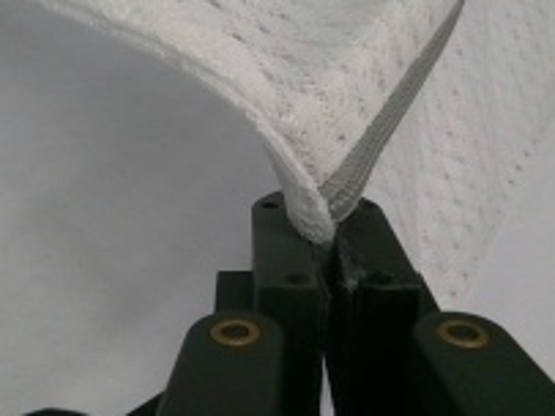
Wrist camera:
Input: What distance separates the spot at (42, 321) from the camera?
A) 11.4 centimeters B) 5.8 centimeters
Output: A
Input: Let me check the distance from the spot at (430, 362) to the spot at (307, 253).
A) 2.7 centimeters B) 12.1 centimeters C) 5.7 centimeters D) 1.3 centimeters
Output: A
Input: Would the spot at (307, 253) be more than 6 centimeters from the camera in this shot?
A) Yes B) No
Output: A
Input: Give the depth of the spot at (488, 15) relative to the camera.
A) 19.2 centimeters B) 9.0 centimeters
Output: A
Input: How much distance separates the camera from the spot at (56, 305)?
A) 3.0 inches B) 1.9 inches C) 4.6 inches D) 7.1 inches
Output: C
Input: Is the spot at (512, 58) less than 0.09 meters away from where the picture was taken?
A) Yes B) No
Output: B
